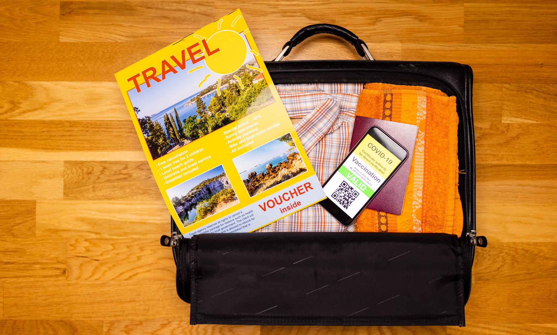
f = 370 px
> wondering how long the yellow brochure cover is
Answer in a sentence.
At its longest, the yellow brochure cover measures roughly 292mm.
> Give the true size of the smartphone along its longest axis. Answer in a sentence.
Along its longest axis, the smartphone measures 137mm.
> the orange towel, width
Answer in a sentence.
The real-world width of the orange towel is close to 166mm.
> need width of the black suitcase
Answer in a sentence.
The span of the black suitcase from edge to edge is 403mm.
> Let's figure out how wide the smartphone is. Answer in a sentence.
A gripper closing on the smartphone needs an opening of about 66mm.
> Estimate the camera's range to the smartphone. Answer in a sentence.
Looking through the camera, the smartphone is about 518mm away.
> width check, the yellow brochure cover vs 300mm: is it wider
Write 1 for yes and 0 for no.
0
